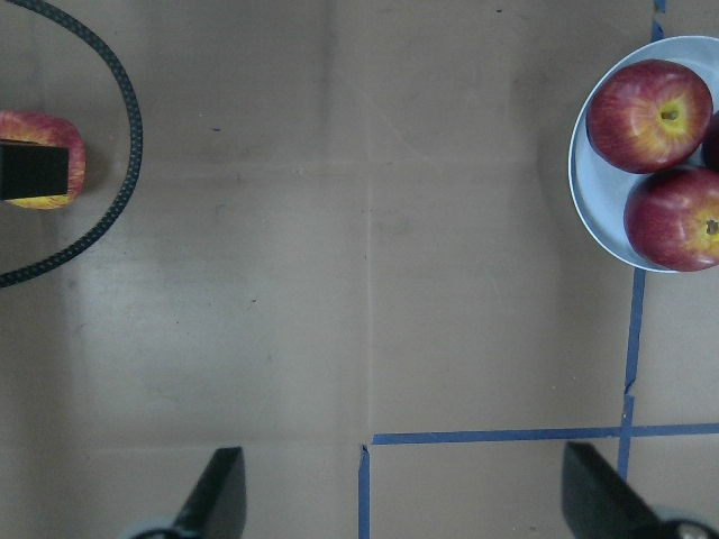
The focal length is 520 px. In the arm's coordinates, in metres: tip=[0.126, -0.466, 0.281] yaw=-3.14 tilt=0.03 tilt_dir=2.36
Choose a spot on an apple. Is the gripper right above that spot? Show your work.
Apple: at (649, 111)
Where the gripper would land: (369, 299)
Error right in the picture: about 0.190 m
Error up in the picture: about 0.140 m
Picture right, in the arm's axes = (cos(yaw), sin(yaw)) = (cos(-3.14), sin(-3.14)) = (-1.000, -0.002)
Picture up, in the arm's axes = (-sin(yaw), cos(yaw)) = (0.002, -1.000)
Move = error right * picture right + error up * picture up = 0.190 * (-1.000, -0.002) + 0.140 * (0.002, -1.000) = (-0.190, -0.140) m
Target = tip + move = (0.126, -0.466) + (-0.190, -0.140) = (-0.064, -0.606) m
Length of the move = sqrt((-0.190)^2 + (-0.140)^2) = 0.236 m
Lined up (within 0.02 m)? 0.236 >= 0.02, so no
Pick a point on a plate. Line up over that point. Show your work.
Plate: at (600, 185)
Where the gripper would land: (369, 299)
Error right in the picture: about 0.190 m
Error up in the picture: about 0.093 m
Picture right, in the arm's axes = (cos(yaw), sin(yaw)) = (cos(-3.14), sin(-3.14)) = (-1.000, -0.002)
Picture up, in the arm's axes = (-sin(yaw), cos(yaw)) = (0.002, -1.000)
Move = error right * picture right + error up * picture up = 0.190 * (-1.000, -0.002) + 0.093 * (0.002, -1.000) = (-0.190, -0.093) m
Target = tip + move = (0.126, -0.466) + (-0.190, -0.093) = (-0.064, -0.559) m
Length of the move = sqrt((-0.190)^2 + (-0.093)^2) = 0.212 m
Already lined up (within 0.02 m)? 0.212 >= 0.02, so no
